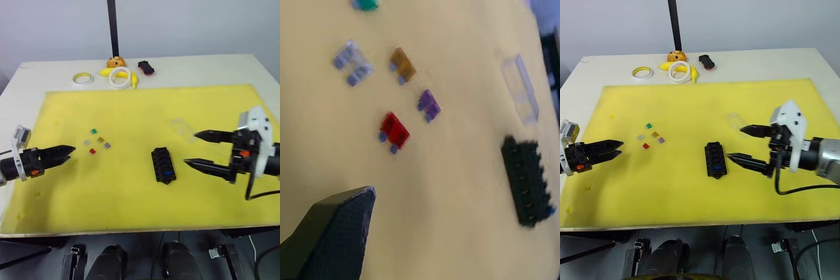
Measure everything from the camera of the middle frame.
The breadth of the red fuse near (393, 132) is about 1.8 centimetres.
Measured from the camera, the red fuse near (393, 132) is 16.2 centimetres away.
